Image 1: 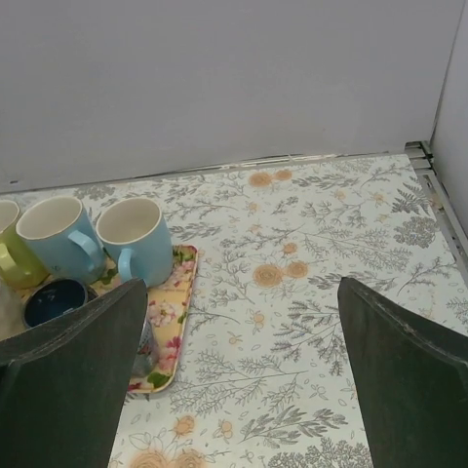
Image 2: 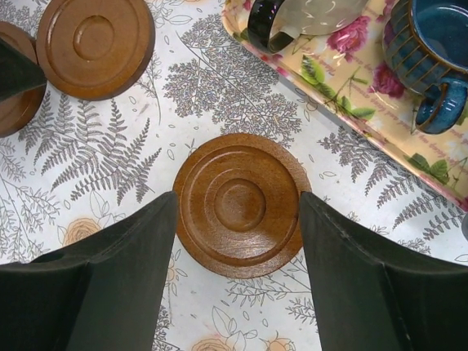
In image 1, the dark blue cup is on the left.
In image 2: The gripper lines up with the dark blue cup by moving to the right.
